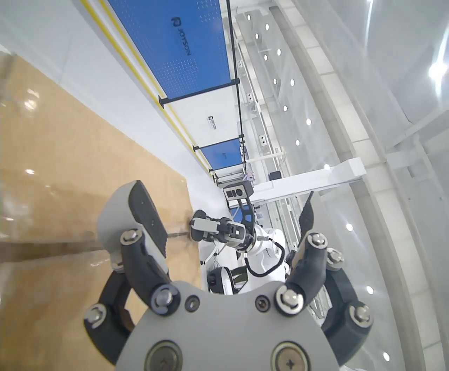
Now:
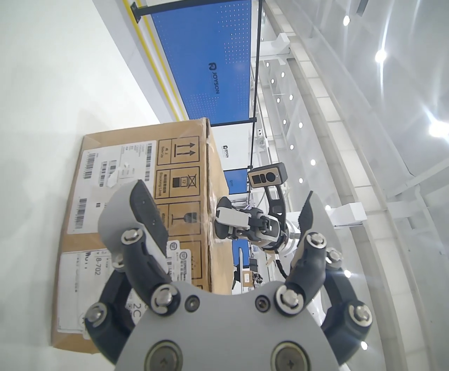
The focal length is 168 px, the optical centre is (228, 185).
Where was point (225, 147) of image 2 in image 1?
[210, 117]
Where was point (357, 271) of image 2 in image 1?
[359, 224]
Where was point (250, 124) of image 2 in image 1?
[233, 87]
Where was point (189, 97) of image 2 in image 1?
[158, 64]
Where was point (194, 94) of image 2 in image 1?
[163, 59]
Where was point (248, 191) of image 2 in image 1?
[244, 162]
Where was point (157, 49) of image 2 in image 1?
[108, 12]
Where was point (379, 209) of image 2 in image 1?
[378, 162]
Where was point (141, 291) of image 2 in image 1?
on the gripper
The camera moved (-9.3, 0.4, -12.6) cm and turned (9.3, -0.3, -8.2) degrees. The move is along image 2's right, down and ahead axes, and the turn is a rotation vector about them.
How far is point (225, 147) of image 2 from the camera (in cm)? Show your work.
Match in image 1: (210, 117)
Lens distortion: small
Corrected for the turn = (210, 117) rotated by (-9.3, 0.3, 8.2) degrees = (219, 145)
Shift in x = 219 - 225 = -6 px, too small to triangulate
Depth ~ 309.5 cm
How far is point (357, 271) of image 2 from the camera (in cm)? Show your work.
Match in image 1: (359, 224)
Lens distortion: too large to triangulate
Depth ~ 527.7 cm
